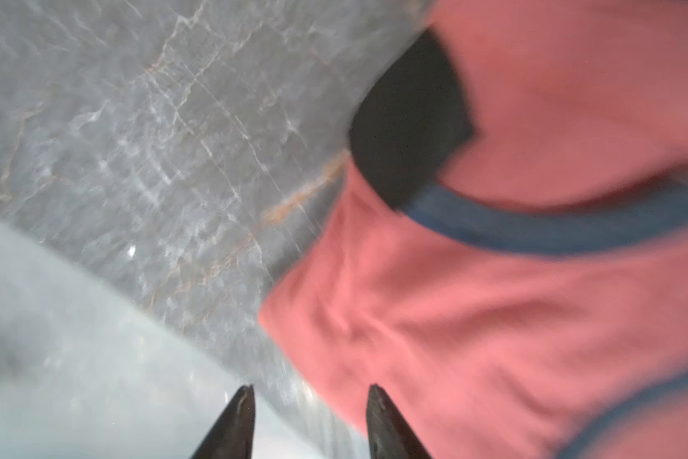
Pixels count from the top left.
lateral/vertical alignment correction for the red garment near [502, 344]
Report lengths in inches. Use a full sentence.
Relative to where the gripper currently aims, the red garment near [502, 344] lies 3.0 inches to the right and 0.0 inches up.
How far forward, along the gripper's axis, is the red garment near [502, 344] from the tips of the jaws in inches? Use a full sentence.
Along the gripper's pointing direction, the red garment near [502, 344] lies ahead of the fingertips by 0.9 inches.
